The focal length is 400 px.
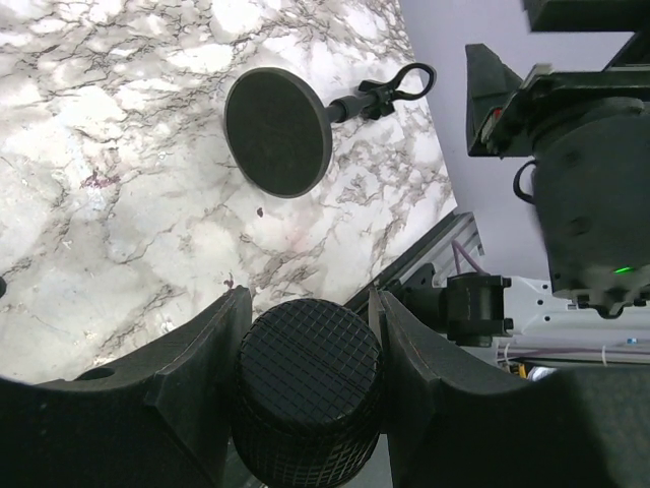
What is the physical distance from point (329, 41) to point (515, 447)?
553 mm

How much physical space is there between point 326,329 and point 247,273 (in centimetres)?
27.5

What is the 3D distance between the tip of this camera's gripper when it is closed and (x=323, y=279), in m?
0.30

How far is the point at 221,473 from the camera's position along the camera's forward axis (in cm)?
10.5

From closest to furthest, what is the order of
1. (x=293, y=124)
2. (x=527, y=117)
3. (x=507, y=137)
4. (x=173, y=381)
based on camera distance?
(x=173, y=381) → (x=527, y=117) → (x=507, y=137) → (x=293, y=124)

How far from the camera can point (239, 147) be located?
366mm

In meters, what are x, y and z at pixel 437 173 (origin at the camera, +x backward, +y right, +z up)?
(-0.702, 0.192, 0.133)

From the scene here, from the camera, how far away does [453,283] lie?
493 millimetres

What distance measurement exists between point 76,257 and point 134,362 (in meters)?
0.23

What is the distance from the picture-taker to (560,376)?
33 millimetres

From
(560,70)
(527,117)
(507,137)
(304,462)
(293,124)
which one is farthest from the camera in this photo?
(560,70)

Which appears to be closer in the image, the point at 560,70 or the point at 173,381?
the point at 173,381

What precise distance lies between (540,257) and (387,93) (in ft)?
1.47

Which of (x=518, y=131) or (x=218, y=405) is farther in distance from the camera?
(x=518, y=131)

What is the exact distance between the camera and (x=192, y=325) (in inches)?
4.14

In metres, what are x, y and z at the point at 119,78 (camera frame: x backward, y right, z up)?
(-0.305, -0.162, 0.131)

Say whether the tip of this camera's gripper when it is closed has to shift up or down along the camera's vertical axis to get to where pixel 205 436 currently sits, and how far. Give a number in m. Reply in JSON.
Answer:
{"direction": "down", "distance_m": 0.024}

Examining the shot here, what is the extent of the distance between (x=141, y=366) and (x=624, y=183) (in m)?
0.17

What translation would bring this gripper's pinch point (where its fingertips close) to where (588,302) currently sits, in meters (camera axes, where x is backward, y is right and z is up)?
(-0.072, 0.153, -0.011)

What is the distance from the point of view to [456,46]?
0.67 metres

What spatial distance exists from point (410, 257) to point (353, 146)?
190mm

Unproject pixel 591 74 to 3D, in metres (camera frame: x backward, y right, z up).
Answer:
(-0.212, 0.142, 0.094)

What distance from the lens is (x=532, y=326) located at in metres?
0.44

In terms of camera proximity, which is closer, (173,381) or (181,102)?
(173,381)

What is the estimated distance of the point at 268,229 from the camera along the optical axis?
0.40 m

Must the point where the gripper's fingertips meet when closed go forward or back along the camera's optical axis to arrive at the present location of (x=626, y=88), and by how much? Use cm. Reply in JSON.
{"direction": "forward", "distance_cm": 5.9}

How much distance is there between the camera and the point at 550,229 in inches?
6.48
